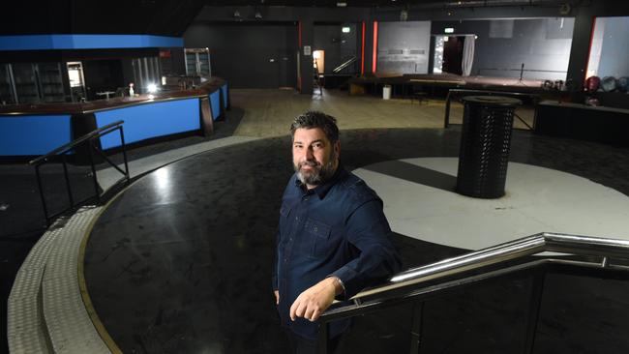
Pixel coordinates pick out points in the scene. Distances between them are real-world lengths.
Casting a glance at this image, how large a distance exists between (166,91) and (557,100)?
11030 mm

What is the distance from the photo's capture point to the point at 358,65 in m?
19.1

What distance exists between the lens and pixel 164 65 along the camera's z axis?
19.0 meters

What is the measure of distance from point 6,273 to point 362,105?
11.5 meters

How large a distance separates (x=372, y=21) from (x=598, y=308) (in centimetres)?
1595

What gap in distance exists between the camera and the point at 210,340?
270cm

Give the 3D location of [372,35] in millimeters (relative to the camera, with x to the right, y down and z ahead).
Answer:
(2358, -5806, 17391)

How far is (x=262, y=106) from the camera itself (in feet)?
46.2

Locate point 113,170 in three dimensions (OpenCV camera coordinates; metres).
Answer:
(-3.28, -0.10, 6.93)

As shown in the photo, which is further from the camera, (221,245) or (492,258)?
(221,245)

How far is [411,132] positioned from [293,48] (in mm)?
12401

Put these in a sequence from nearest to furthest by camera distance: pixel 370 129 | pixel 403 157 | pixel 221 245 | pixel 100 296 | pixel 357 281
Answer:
pixel 357 281 → pixel 100 296 → pixel 221 245 → pixel 403 157 → pixel 370 129

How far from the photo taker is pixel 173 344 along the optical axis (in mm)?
2678

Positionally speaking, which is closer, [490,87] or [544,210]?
[544,210]

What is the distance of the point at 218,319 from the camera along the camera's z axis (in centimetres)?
291

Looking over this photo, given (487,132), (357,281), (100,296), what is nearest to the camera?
(357,281)

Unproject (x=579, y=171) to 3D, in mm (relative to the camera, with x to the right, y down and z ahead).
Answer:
(3857, -78, 6188)

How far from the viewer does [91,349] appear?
2.65 m

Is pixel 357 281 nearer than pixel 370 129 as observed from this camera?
Yes

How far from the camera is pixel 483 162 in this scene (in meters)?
5.02

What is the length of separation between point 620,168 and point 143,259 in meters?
6.62

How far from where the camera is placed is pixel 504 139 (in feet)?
16.4

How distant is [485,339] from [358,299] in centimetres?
150
